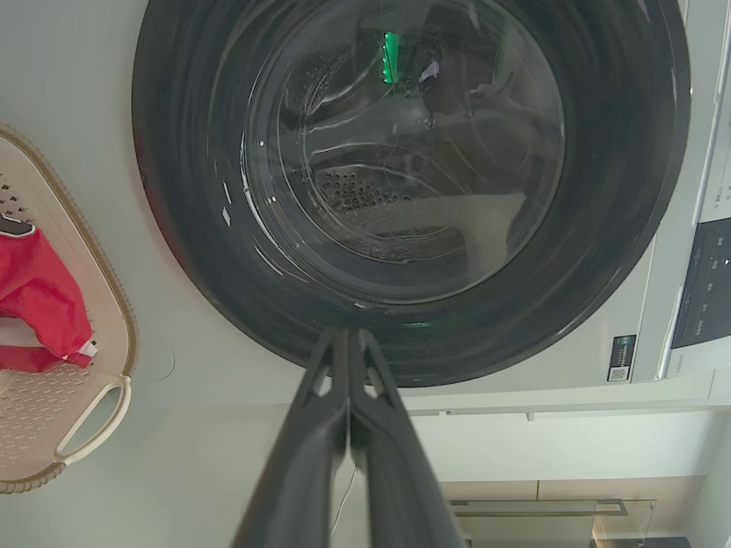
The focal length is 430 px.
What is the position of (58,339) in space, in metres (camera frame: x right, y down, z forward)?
(-0.295, 0.063, 0.398)

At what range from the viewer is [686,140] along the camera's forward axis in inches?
12.79

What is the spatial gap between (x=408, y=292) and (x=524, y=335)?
124 mm

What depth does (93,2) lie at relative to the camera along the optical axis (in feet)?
1.136

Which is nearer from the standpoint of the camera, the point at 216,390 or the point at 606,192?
the point at 606,192

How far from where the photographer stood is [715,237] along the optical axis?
1.314 ft

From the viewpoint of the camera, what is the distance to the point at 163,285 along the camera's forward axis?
0.462 m

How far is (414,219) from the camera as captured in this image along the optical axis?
46.0cm

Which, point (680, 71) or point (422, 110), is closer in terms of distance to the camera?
point (680, 71)

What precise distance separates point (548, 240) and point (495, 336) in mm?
108

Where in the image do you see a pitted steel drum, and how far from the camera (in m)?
(356, 199), 0.460 m

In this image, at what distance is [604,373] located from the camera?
0.475 m

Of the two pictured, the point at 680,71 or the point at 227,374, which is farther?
the point at 227,374

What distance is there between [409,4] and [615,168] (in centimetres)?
21.5

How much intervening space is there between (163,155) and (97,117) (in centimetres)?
8.3

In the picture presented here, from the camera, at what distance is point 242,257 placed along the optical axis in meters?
0.421

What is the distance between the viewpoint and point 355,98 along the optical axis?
1.373ft

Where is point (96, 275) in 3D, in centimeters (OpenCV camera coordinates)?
(-27.0, 0.2, 42.2)
